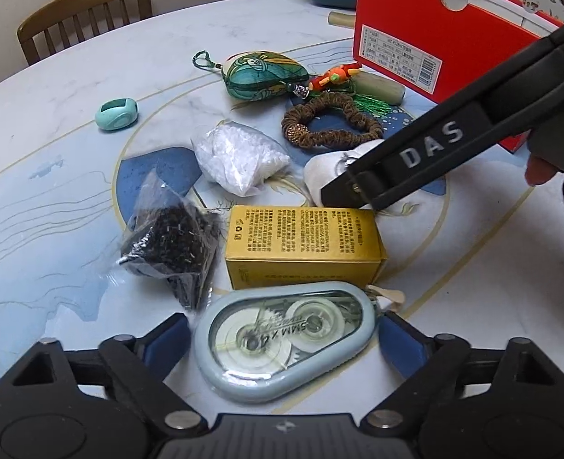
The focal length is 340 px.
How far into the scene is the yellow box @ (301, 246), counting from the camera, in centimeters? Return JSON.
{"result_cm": 15.5}

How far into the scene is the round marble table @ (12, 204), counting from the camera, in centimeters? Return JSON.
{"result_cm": 21.7}

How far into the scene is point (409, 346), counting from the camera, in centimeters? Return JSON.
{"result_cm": 11.2}

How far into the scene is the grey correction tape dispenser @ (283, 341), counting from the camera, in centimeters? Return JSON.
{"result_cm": 14.1}

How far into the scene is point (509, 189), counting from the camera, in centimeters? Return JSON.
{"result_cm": 22.7}

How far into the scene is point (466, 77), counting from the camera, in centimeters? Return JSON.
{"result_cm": 25.7}

